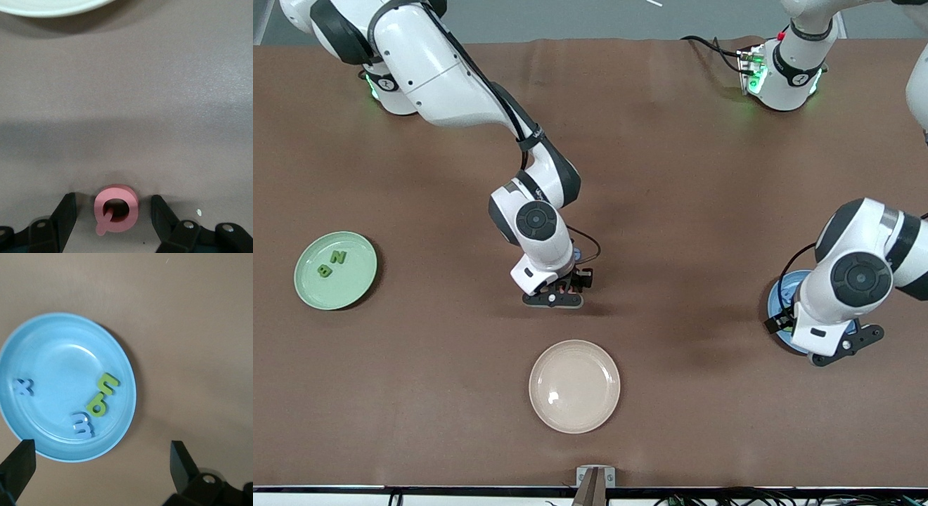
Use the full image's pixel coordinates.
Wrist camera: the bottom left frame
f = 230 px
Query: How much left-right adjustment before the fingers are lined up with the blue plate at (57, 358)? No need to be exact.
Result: left: 7 cm
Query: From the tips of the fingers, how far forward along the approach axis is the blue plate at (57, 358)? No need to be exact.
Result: about 16 cm
